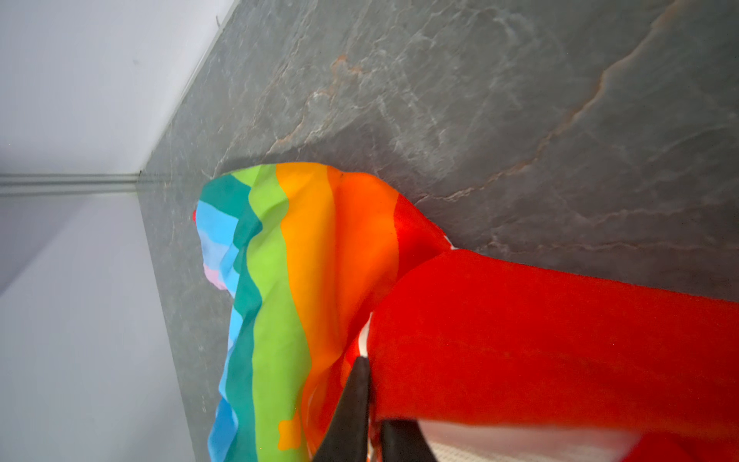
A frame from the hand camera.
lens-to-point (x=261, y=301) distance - 0.146 m
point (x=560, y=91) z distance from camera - 0.100 m
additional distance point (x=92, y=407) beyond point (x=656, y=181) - 0.412 m
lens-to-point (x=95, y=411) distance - 0.500 m
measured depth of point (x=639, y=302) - 0.090 m
